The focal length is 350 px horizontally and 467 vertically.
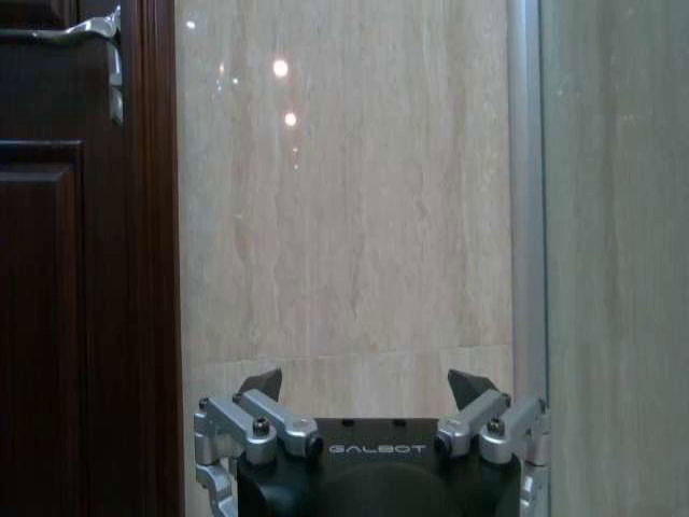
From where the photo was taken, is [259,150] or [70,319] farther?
[70,319]

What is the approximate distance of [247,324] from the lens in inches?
20.25

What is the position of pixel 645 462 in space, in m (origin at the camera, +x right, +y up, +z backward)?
(0.502, -0.254, -0.584)

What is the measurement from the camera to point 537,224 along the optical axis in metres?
0.534

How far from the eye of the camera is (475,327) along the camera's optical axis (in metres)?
0.557

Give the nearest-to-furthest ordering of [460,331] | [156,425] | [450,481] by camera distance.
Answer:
1. [450,481]
2. [156,425]
3. [460,331]

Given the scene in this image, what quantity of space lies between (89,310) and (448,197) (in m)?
0.619

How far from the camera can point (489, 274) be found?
1.843 feet

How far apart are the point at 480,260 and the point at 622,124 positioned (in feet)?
1.012

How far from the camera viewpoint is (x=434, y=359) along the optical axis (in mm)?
547

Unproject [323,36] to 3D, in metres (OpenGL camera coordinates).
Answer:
(-0.040, 0.263, -0.533)

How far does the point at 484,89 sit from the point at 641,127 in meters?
0.281

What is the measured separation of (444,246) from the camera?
553 millimetres

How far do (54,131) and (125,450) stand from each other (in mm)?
423

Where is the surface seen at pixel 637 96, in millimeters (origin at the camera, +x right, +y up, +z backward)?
(493, 213, -590)

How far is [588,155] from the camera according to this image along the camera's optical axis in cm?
58.3

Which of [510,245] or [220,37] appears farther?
[510,245]

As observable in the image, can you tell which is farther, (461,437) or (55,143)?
(55,143)

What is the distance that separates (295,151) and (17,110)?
1.567ft

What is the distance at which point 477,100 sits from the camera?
0.563 m

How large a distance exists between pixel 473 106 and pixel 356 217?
0.236 m

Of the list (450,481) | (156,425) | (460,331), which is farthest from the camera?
(460,331)

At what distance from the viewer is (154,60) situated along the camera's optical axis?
485mm
